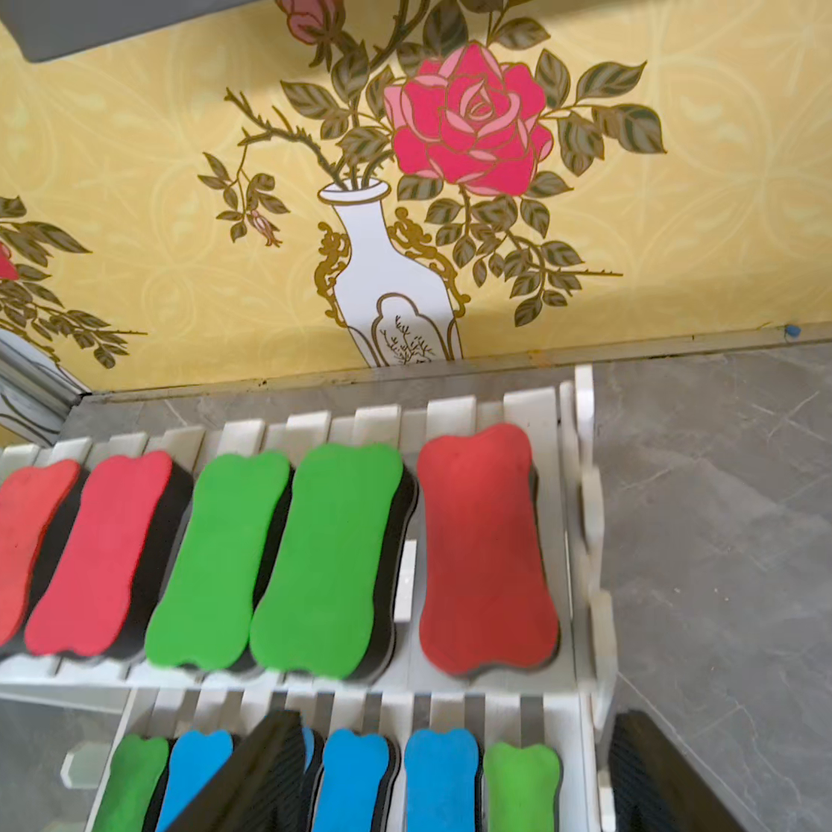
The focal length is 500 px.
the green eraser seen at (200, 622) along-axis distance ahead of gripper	0.053m
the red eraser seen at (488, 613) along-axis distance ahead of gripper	0.046m
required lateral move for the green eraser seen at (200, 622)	left
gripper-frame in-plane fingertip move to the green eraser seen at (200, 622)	left 0.076m, down 0.025m
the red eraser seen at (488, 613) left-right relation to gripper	right
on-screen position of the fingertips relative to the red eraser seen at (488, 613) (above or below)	below
